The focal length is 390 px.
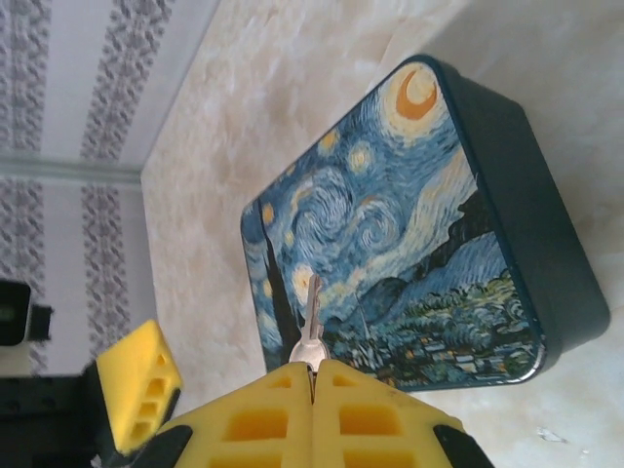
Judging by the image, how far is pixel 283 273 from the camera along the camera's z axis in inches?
9.04

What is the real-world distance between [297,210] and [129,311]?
63.3 cm

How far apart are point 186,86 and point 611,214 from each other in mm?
564

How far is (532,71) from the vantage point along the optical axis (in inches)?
7.39

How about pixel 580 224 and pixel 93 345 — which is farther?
pixel 93 345

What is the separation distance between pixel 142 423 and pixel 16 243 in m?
0.648

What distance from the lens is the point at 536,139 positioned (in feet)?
0.612

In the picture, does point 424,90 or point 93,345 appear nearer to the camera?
point 424,90

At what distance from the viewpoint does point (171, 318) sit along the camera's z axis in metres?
0.634

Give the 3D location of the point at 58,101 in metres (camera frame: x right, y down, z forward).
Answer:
(-0.410, -0.220, 0.613)

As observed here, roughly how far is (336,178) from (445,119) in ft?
0.207

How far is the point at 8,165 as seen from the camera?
2.263 ft

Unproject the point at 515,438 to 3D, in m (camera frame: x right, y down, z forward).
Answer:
(0.104, 0.103, 0.195)

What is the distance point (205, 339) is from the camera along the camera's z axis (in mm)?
519

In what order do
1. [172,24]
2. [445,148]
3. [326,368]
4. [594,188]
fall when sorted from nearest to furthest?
[326,368], [445,148], [594,188], [172,24]

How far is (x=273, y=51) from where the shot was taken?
1.240 ft

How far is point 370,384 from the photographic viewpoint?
0.078 metres
